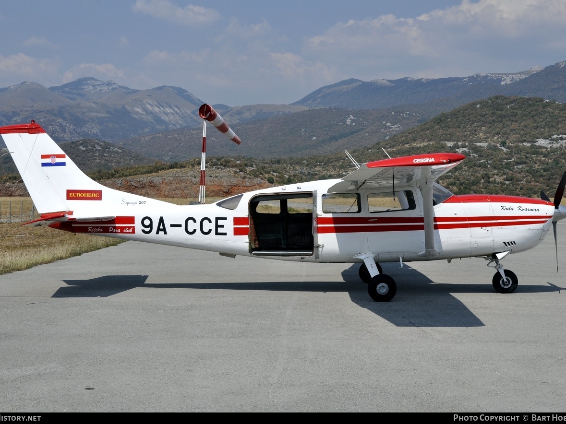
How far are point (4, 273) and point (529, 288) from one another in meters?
11.0

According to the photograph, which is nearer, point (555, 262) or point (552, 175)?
point (555, 262)

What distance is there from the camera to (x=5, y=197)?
56.0 meters

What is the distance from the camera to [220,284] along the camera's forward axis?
36.3 ft

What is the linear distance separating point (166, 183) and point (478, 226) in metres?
50.1

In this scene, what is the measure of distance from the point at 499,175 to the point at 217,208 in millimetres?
48788

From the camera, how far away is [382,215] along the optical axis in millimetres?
10004

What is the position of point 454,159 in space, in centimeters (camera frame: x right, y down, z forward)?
(251, -76, 789)

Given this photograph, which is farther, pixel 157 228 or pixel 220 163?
pixel 220 163

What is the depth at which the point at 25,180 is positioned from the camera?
10494 millimetres

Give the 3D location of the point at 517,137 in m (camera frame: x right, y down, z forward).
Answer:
(31.08, -9.90, 71.67)

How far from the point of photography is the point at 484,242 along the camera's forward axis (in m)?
9.88

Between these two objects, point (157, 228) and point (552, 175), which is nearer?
point (157, 228)

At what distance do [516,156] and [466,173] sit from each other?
1113cm

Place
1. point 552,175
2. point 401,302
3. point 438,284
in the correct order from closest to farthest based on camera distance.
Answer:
point 401,302 < point 438,284 < point 552,175

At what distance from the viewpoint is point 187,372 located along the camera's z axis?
5483 mm

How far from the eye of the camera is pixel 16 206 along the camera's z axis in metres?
41.1

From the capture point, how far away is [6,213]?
36217 millimetres

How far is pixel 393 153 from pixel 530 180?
78.5 feet

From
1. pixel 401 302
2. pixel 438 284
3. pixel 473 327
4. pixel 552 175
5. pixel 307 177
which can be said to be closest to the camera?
pixel 473 327

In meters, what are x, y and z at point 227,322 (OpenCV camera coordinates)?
(-0.79, 1.57, 7.74)

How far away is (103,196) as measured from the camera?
10.7 m

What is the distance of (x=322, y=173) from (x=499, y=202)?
55.9m
